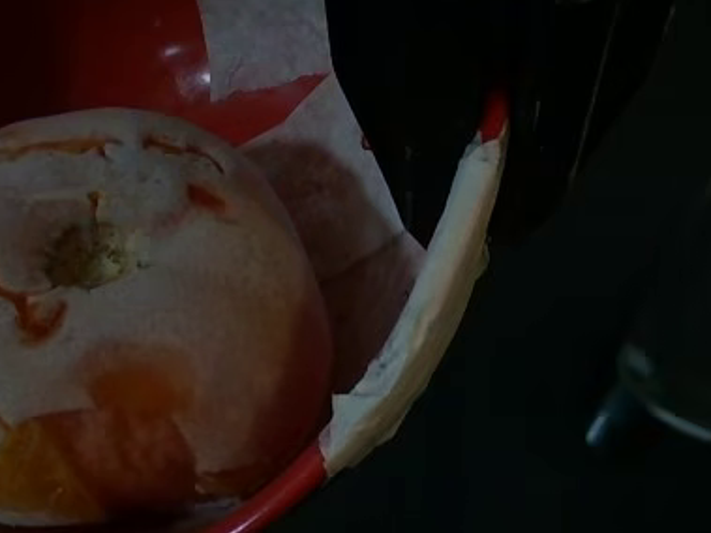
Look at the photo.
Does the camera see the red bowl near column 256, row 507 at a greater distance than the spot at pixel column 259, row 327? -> Nope
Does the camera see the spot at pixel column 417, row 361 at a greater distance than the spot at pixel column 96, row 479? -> Nope
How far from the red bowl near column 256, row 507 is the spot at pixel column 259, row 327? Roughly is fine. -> Roughly 28 mm.
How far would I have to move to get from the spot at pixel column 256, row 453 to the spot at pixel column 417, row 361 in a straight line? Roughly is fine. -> About 34 mm apart.
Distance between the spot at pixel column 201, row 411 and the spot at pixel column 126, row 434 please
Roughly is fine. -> Around 9 mm, point to point.
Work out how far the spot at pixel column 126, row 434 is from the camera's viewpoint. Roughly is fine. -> The spot at pixel column 126, row 434 sits about 94 mm away.
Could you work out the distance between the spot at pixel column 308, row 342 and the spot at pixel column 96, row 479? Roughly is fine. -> 31 mm or so.
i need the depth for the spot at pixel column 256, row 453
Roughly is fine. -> I'd say 95 mm.
